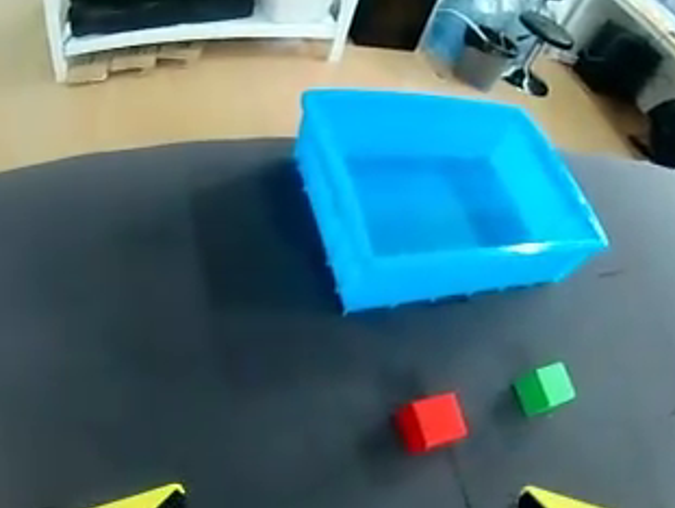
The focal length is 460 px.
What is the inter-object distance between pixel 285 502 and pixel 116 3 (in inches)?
68.24

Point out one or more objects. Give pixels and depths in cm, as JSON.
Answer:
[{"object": "red cube", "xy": [428, 424], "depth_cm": 25.7}, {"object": "green cube", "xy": [545, 385], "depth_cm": 29.1}]

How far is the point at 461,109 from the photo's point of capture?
39.5cm

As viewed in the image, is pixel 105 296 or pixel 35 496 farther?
pixel 105 296

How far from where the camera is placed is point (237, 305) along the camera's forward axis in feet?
1.003

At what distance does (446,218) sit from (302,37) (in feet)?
5.867

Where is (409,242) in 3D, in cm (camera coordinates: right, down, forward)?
(5.8, -1.0, 36.9)

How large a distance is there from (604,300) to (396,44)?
1906 mm

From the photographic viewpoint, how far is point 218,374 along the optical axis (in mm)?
274

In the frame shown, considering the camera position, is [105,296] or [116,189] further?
[116,189]

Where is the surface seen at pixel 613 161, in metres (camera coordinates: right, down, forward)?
(0.392, -0.148, 0.567)

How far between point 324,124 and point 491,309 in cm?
19.4

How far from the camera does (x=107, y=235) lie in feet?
1.032

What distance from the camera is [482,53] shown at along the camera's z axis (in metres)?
1.857

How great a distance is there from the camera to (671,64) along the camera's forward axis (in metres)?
2.182

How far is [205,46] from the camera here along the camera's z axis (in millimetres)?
1712

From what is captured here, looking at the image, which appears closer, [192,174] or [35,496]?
[35,496]

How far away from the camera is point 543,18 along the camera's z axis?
6.437 feet
